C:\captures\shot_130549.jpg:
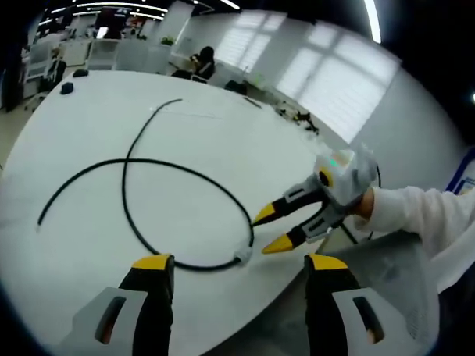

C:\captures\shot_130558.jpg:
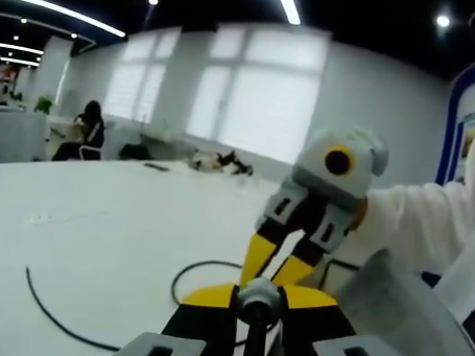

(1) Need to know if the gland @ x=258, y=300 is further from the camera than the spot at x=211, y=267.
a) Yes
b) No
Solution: b
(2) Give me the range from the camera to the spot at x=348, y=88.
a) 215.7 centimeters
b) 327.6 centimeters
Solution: a
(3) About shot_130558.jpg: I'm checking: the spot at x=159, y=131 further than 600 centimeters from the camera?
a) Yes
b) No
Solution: b
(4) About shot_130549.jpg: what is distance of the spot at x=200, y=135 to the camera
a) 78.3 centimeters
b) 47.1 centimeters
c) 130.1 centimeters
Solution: b
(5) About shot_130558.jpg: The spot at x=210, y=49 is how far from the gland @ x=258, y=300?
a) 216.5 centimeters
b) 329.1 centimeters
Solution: b
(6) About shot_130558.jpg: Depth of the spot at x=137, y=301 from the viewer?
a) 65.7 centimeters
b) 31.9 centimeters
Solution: b
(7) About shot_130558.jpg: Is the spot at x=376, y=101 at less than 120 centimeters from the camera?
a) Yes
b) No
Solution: b
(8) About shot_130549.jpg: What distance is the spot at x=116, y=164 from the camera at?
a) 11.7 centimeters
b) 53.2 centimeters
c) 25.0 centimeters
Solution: c
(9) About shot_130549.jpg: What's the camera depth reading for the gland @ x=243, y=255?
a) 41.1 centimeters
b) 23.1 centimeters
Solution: b
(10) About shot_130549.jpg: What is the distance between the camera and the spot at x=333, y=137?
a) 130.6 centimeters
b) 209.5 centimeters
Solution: b
